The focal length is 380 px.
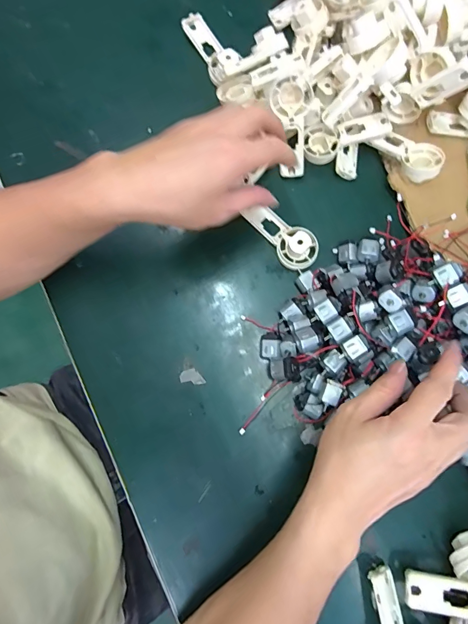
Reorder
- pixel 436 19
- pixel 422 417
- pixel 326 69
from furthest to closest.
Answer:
pixel 326 69
pixel 436 19
pixel 422 417

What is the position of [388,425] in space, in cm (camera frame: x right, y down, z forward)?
(10.8, 7.9, 26.2)

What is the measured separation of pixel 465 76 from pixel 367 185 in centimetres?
12.5

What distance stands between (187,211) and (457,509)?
0.344 meters

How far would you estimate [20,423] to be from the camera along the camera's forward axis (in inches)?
13.97

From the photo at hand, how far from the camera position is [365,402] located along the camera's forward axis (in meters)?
0.286

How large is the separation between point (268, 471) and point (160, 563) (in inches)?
4.52

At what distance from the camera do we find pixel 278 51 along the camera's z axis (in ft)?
1.293

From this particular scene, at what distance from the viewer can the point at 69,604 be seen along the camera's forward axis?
1.142ft

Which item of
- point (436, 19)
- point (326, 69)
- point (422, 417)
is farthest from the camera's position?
point (326, 69)

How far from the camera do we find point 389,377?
29.4cm

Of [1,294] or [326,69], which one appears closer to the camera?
[1,294]

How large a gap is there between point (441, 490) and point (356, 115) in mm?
380

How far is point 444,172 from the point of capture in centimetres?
38.9

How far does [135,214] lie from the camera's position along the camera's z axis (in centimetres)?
27.0

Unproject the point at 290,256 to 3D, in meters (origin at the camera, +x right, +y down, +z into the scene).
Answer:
(0.057, -0.055, 0.369)

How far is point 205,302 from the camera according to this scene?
37.4 cm

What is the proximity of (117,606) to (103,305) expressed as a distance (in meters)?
0.319

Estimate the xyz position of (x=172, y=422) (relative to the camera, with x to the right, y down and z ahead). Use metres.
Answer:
(-0.054, 0.098, 0.351)

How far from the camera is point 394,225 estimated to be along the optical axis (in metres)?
0.387

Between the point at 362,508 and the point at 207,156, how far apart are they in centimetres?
27.0

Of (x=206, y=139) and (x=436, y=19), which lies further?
(x=436, y=19)

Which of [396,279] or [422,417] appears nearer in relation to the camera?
[422,417]
